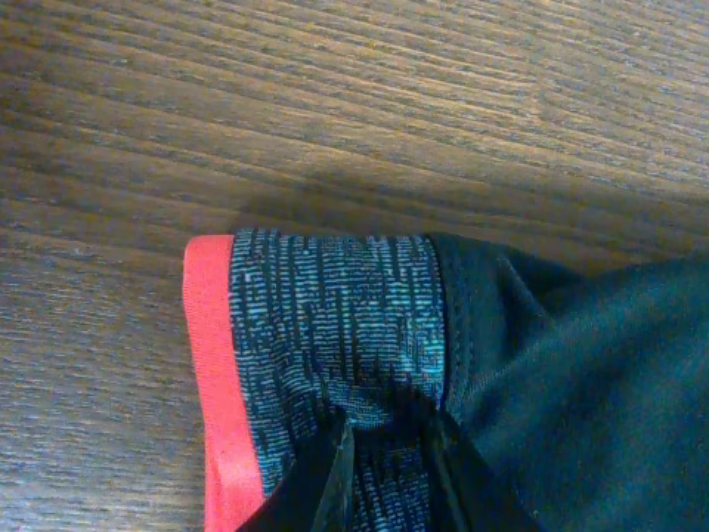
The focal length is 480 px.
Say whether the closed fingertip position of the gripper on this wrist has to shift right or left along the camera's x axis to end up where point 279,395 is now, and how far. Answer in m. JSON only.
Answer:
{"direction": "left", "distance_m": 0.020}

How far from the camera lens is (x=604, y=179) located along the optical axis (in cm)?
12.0

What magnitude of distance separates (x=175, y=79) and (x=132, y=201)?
0.094 ft

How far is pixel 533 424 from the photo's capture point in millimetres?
112

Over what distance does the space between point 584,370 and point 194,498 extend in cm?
9.5

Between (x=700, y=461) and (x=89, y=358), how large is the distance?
15.3cm

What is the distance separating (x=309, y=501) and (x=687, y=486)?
4.59 inches

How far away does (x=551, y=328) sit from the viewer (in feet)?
0.359

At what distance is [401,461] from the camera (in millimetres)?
71

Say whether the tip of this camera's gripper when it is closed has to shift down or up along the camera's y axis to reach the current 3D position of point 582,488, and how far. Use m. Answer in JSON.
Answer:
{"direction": "down", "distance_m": 0.022}

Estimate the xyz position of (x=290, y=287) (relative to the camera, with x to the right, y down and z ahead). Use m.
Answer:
(-0.011, 0.004, 0.089)

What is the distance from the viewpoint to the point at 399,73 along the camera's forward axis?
0.115 m

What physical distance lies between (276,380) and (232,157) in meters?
0.051

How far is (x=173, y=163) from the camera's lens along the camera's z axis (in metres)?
0.108

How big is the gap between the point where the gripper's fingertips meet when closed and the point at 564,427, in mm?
49

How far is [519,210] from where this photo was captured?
0.384ft

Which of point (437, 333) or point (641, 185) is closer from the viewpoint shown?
point (437, 333)

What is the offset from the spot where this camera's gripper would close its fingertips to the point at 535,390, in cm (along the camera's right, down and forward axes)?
(3.6, -0.4, 1.6)

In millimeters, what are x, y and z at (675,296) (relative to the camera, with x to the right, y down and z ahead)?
(83, 8, 117)

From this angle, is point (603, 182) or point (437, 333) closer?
point (437, 333)

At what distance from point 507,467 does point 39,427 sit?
10.2 cm

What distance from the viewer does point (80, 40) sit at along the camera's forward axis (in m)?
0.107

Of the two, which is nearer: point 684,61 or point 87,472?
point 87,472

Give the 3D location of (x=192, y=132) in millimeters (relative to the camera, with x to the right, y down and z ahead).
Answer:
(-35, -29, 108)

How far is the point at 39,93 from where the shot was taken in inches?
4.14
